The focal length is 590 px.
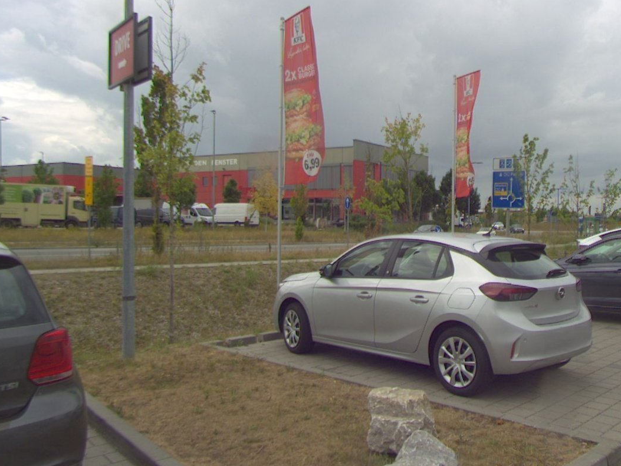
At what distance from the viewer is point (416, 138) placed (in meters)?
16.8

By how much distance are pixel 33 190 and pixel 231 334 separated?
1481 inches

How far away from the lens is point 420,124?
16.0 meters

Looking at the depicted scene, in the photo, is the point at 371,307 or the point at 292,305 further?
the point at 292,305

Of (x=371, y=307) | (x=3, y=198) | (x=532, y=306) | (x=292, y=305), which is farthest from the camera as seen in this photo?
(x=3, y=198)

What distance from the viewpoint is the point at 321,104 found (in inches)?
555

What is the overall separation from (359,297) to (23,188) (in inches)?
1800

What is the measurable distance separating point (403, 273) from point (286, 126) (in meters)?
9.55

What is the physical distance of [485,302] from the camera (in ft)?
16.3

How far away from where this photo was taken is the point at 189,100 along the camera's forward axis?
11.5 meters

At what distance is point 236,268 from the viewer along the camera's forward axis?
1710 centimetres

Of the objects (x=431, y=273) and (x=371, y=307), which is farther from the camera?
(x=371, y=307)

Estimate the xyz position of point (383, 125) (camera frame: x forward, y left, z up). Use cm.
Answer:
(1621, -203, 288)

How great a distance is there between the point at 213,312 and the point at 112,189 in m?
35.1

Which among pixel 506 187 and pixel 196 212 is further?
pixel 196 212

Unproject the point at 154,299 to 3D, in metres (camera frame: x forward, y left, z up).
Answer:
(14.75, 3.71, -1.55)

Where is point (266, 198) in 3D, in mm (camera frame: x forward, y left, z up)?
(51263, 3667, 2873)

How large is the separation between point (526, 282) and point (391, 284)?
137cm

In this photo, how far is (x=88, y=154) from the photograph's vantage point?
1964 cm

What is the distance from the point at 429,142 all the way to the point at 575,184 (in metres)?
13.4

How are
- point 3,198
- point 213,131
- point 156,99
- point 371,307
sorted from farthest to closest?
point 213,131
point 3,198
point 156,99
point 371,307

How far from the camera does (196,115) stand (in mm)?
12417

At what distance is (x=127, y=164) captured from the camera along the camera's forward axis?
690 centimetres
